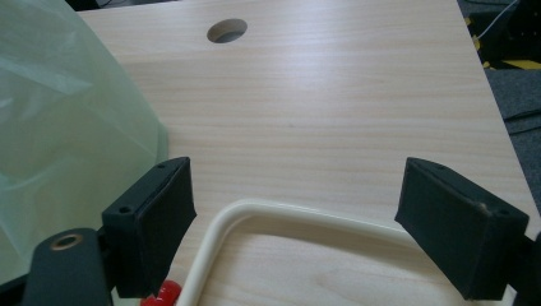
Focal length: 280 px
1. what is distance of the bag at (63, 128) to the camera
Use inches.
6
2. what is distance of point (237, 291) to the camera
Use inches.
7
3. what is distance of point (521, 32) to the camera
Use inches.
42
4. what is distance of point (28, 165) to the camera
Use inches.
5
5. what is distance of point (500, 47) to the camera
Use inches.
42
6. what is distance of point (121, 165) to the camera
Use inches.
7
